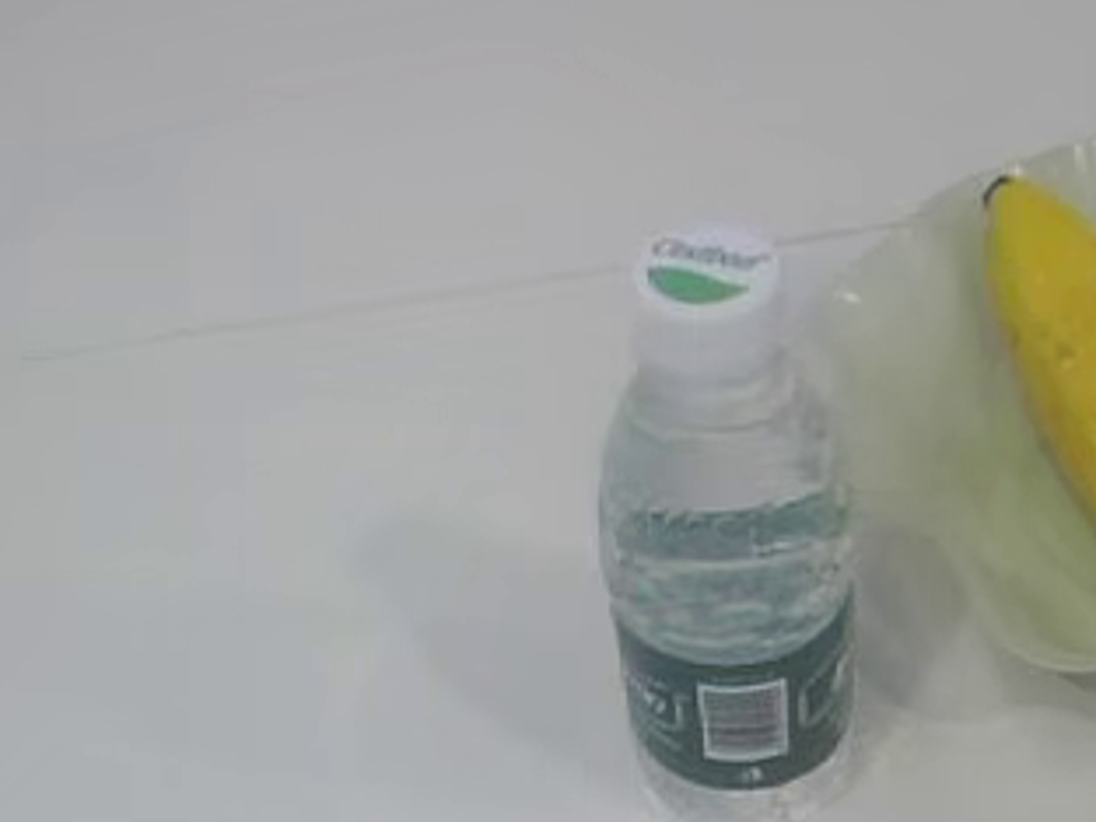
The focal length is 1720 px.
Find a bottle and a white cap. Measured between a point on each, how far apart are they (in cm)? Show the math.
Bottle: at (723, 480), depth ≈ 36.5 cm
White cap: at (709, 281), depth ≈ 33.6 cm
Difference in the image plane ≈ 3.9 cm
Depth difference = 36.5 - 33.6 = 2.9 cm
Total distance = sqrt(difference in the image plane^2 + depth difference^2) = sqrt(3.9^2 + 2.9^2) = 4.9 cm
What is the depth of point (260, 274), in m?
0.64
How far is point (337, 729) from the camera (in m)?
0.50
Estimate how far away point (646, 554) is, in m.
0.38
